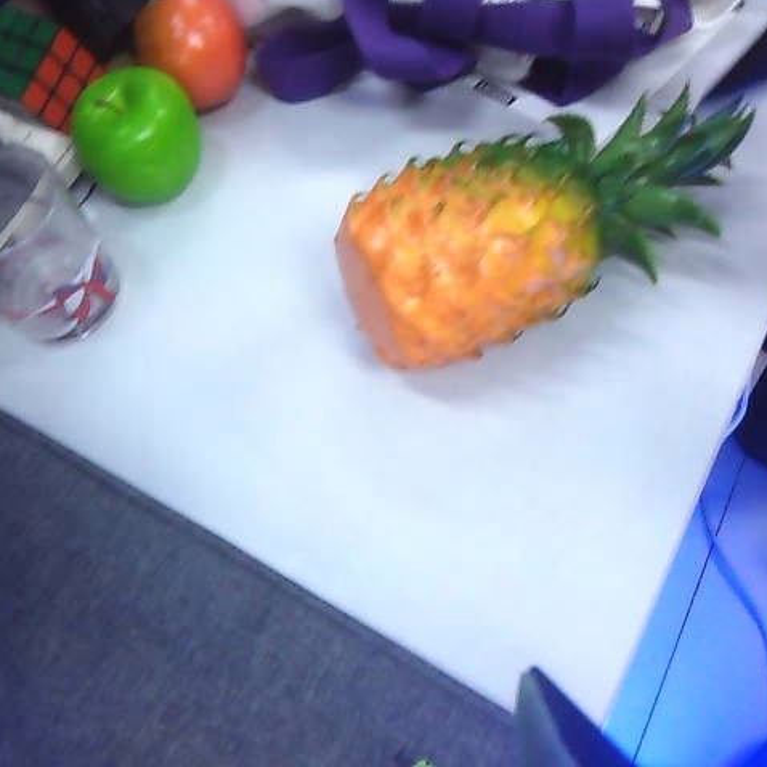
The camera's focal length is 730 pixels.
**Question:** If this shot were displayed mirrored, like a selfie preview, is the green apple at (132, 121) on the left or right of the pineapple at (475, 246)?
**Answer:** Right

**Question:** Would sliding the green apple at (132, 121) a little leftward in the image bring it nearer to the pineapple at (475, 246)?
**Answer:** No

